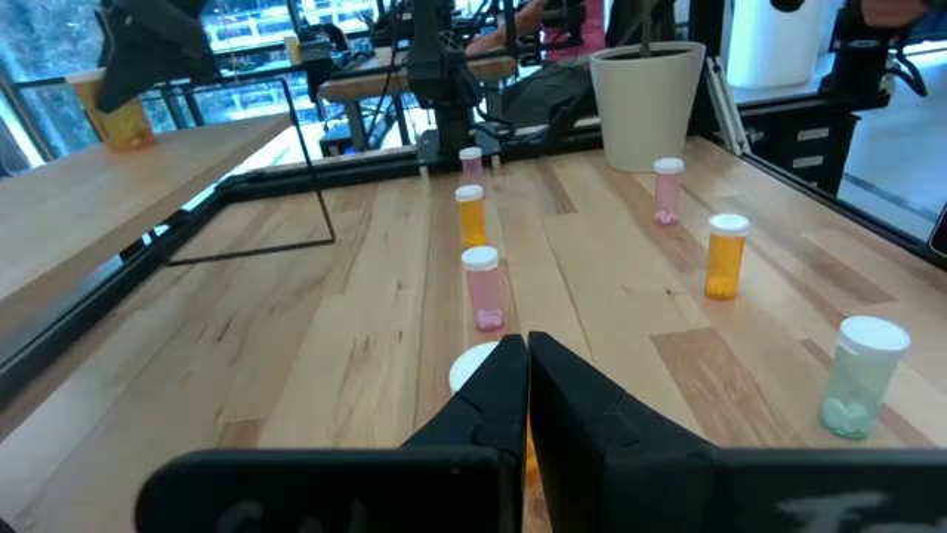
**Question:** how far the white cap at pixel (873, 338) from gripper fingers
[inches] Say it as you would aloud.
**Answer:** Eight inches

